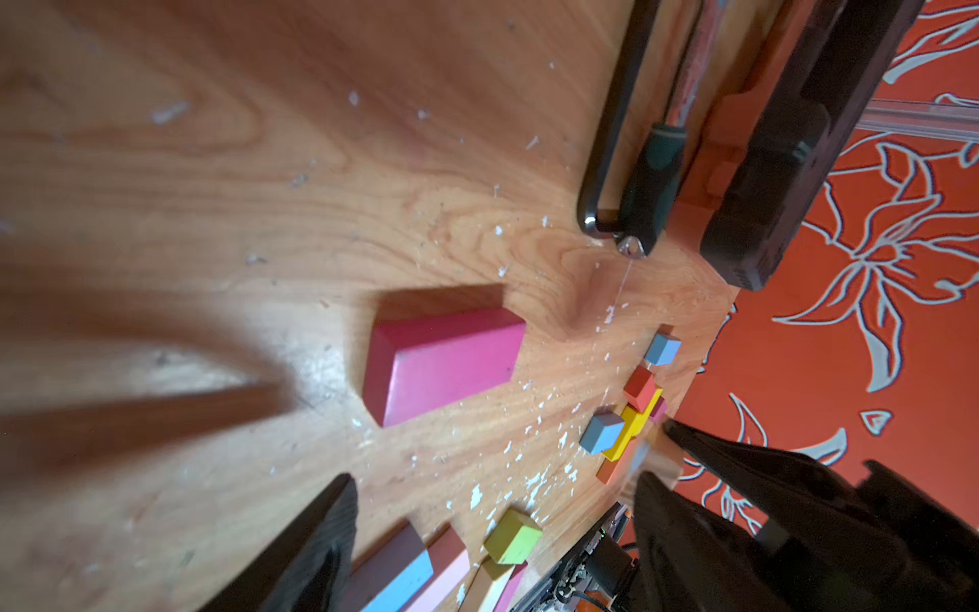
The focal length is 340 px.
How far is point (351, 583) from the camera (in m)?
0.149
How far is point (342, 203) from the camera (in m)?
0.082
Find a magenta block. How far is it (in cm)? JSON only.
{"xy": [444, 365], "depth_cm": 11.3}
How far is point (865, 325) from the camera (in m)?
0.583
